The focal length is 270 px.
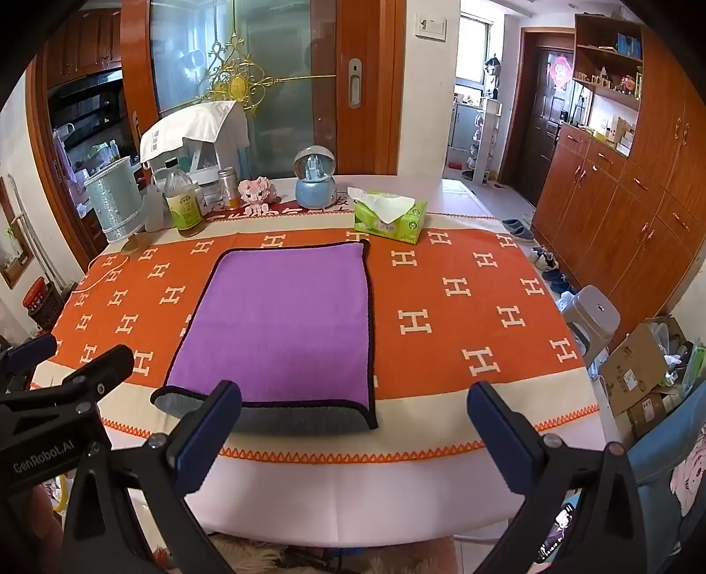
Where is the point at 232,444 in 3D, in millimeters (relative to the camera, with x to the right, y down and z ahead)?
(-145, 169, 269)

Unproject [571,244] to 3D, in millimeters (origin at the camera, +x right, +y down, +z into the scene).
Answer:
(1596, -432, 1474)

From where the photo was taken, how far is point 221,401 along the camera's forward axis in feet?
0.292

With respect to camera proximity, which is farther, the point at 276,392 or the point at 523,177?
the point at 523,177

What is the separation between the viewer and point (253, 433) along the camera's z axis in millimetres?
281

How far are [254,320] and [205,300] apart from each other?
0.112m

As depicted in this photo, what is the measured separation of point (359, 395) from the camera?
317 mm

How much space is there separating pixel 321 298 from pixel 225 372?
0.601 ft

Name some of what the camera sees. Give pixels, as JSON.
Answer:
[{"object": "stool", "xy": [591, 318]}]

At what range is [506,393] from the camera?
310 mm

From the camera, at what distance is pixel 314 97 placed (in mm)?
640

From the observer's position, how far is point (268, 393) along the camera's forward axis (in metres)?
0.314

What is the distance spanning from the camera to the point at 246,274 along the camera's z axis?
457 mm

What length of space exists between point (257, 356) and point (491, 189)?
10.378 ft

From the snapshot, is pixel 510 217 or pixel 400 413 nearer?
pixel 400 413

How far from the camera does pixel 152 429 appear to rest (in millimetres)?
263

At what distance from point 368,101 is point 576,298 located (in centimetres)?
114.6

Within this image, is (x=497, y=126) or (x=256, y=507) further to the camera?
(x=497, y=126)
